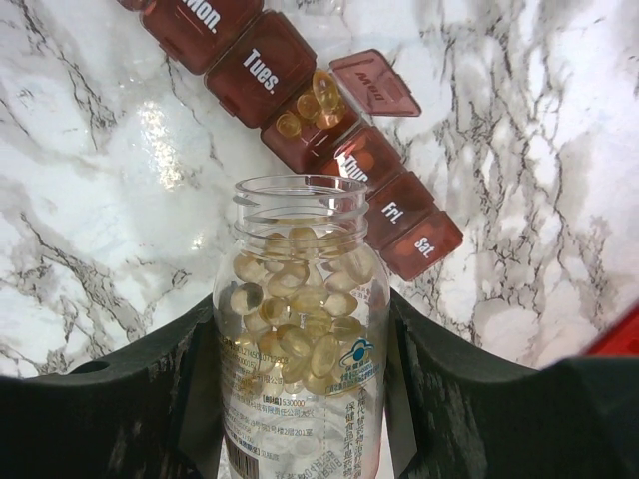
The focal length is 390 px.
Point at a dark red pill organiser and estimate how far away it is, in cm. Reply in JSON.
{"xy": [256, 62], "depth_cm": 14.8}
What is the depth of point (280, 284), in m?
0.10
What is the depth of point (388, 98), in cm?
13.8
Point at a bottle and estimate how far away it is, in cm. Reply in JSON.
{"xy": [303, 291], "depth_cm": 9.7}
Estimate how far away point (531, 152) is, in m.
0.21
